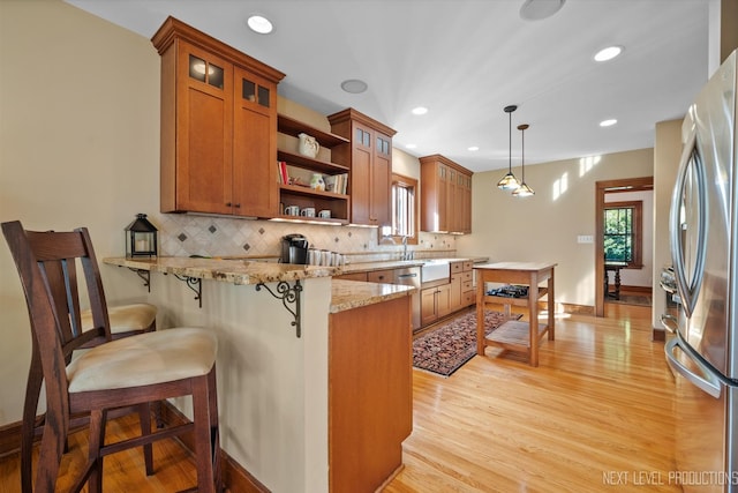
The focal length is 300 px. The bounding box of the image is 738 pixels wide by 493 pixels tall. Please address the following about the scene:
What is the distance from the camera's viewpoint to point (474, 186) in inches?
241

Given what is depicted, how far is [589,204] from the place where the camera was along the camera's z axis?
16.4 ft

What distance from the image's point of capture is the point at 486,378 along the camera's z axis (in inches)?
100

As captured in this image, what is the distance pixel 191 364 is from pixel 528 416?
205 centimetres

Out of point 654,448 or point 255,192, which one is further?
point 255,192

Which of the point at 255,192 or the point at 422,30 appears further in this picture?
the point at 255,192

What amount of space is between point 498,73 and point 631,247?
6.76 m

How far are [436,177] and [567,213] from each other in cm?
240

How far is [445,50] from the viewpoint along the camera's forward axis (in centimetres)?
219

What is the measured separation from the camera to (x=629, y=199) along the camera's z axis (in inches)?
273

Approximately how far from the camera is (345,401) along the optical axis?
1164mm

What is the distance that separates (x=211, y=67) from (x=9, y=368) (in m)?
2.22

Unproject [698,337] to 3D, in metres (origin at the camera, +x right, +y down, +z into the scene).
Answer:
(1.19, 0.33, 1.08)

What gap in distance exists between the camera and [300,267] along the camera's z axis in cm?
107

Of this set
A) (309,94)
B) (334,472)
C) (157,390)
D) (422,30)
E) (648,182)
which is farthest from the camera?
(648,182)

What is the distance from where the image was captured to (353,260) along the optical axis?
3.80 m

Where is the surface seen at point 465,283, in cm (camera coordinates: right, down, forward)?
(161, 62, 501)

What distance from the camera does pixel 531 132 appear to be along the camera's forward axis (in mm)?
3887

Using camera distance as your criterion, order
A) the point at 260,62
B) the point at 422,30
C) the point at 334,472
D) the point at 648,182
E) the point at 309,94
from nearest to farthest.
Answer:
the point at 334,472 → the point at 422,30 → the point at 260,62 → the point at 309,94 → the point at 648,182

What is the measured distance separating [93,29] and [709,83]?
127 inches

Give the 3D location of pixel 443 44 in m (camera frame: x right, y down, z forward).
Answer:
(0.53, -1.43, 2.12)

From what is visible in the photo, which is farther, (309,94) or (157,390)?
(309,94)

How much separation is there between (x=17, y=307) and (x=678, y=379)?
3391 millimetres
